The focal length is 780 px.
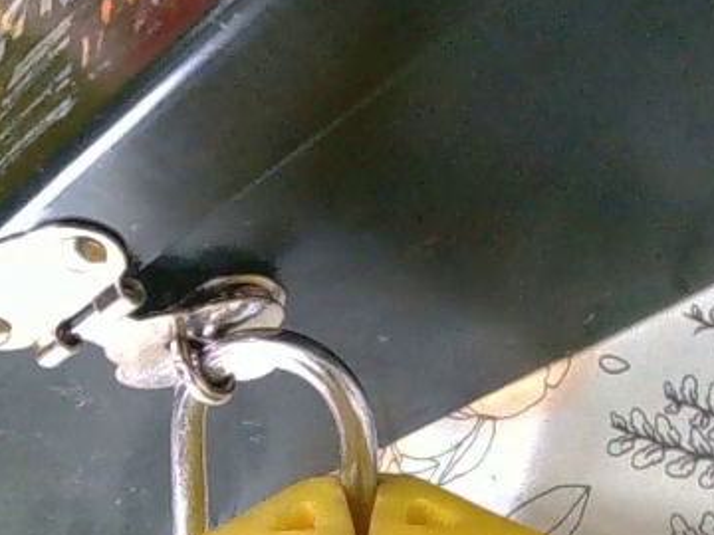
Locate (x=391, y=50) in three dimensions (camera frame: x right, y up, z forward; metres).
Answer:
(0.003, 0.017, 0.062)

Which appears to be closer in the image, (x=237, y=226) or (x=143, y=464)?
(x=237, y=226)

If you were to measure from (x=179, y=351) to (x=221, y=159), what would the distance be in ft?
0.087

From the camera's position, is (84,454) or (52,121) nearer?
(52,121)

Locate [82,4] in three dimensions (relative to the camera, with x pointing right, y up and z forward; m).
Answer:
(-0.026, 0.025, 0.071)

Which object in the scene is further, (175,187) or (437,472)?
(437,472)

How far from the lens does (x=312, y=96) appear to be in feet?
0.210

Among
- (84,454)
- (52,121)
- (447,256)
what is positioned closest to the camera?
(52,121)

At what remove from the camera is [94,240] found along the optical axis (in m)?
0.073

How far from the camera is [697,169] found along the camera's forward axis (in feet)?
0.288

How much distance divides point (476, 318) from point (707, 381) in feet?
0.112

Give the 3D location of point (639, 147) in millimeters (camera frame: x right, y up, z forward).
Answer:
(30, 13, 82)

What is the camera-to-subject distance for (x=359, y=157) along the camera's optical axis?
0.071 m

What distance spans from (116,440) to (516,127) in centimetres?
7.3

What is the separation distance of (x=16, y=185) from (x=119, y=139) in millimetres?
11

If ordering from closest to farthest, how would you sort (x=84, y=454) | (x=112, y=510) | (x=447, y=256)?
(x=447, y=256) → (x=84, y=454) → (x=112, y=510)

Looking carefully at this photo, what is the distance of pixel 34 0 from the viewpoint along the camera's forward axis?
0.080 m

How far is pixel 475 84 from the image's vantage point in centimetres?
6.7

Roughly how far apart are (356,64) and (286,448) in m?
0.076

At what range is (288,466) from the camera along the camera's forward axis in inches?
5.06

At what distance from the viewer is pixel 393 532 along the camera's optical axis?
0.078 meters

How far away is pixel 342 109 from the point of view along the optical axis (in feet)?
0.216
